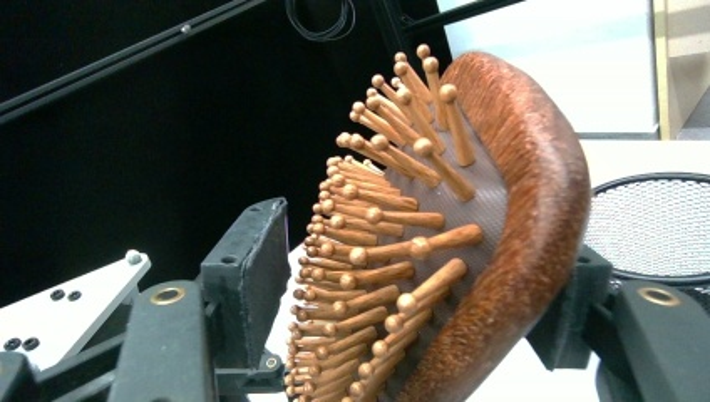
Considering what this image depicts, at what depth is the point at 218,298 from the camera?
0.076 metres

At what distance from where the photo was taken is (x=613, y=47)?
1.166m

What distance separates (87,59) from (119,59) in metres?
0.075

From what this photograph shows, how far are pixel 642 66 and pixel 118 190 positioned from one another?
5.474ft

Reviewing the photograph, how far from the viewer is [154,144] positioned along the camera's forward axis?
1108 millimetres

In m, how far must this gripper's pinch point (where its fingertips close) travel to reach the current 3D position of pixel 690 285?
0.149

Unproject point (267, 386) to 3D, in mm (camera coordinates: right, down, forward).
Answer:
(-43, 91, 178)

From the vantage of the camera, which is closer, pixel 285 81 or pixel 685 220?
pixel 685 220

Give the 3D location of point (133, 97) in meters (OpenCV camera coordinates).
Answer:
(-0.642, -0.298, 1.050)

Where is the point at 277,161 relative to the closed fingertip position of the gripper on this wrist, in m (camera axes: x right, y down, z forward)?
(-0.299, -0.153, 1.259)

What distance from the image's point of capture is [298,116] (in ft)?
4.578

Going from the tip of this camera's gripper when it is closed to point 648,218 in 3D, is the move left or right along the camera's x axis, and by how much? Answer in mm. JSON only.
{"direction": "right", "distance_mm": 168}

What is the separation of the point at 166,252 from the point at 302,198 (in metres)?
0.524

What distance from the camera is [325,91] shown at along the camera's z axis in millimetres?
1444

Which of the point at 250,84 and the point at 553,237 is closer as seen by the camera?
the point at 553,237

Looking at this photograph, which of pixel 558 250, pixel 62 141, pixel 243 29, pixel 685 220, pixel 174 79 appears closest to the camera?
pixel 558 250

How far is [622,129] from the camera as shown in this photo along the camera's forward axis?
1300 millimetres

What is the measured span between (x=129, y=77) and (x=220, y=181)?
40.3 centimetres

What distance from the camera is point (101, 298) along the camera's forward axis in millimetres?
146

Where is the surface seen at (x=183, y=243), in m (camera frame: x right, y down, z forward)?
(-0.569, 0.144, 1.209)

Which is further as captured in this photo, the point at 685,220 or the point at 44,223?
the point at 44,223

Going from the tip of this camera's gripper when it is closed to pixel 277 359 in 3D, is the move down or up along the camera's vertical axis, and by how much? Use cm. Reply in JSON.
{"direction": "down", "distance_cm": 7.3}

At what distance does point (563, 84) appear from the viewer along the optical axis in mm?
1340

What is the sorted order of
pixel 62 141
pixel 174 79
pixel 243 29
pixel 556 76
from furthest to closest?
1. pixel 556 76
2. pixel 243 29
3. pixel 174 79
4. pixel 62 141

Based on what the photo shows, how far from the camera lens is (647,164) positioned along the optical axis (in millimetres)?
379

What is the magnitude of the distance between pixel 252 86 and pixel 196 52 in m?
0.202

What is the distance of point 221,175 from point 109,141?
0.337 m
